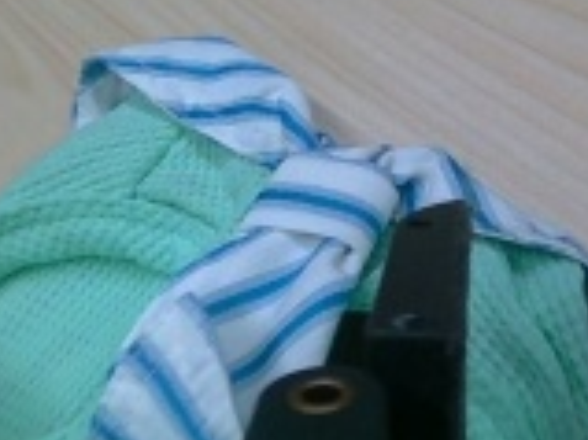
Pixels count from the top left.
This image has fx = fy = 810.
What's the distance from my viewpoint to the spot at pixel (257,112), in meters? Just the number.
0.179
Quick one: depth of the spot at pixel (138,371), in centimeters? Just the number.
11.8
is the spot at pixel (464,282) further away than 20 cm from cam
Nope.
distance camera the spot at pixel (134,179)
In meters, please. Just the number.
0.181
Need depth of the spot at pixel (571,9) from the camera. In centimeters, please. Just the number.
20.5
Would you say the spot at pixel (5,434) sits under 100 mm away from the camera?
Nope.
